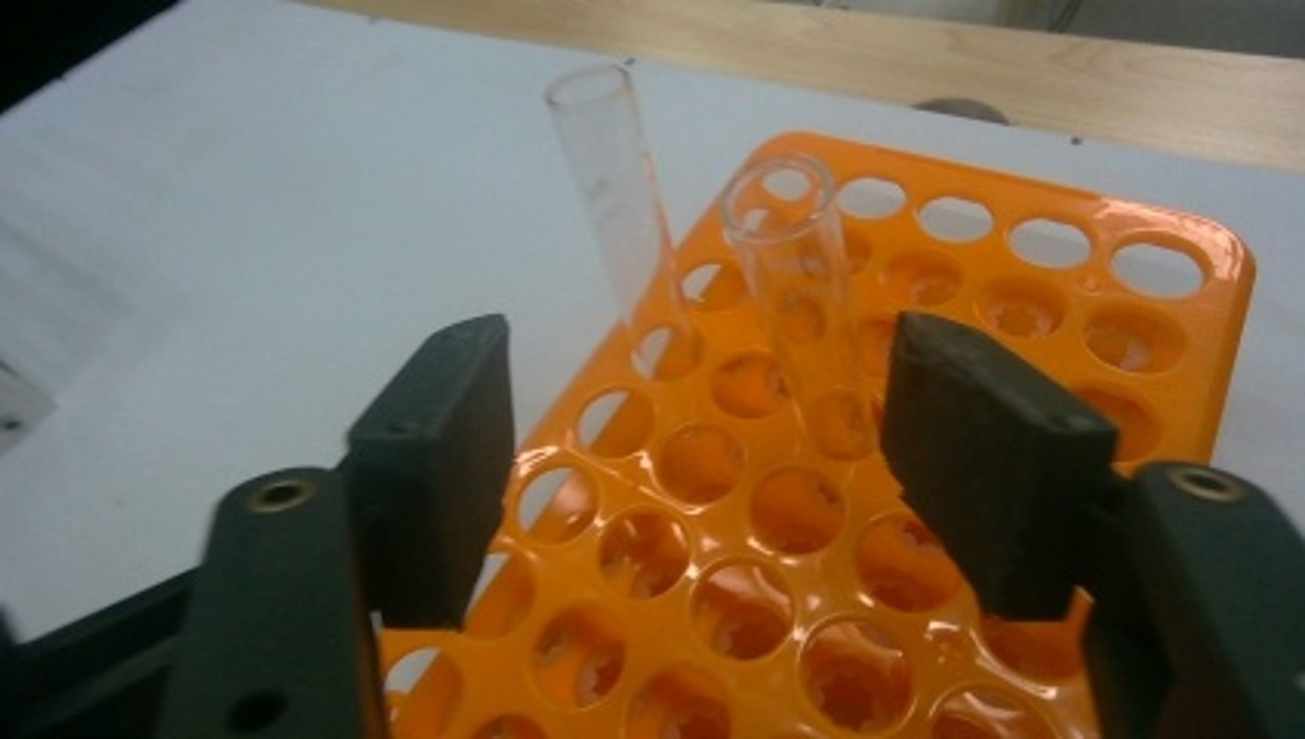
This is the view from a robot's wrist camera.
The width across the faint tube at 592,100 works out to 1.5 centimeters.
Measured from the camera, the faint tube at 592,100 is 11.3 centimeters away.
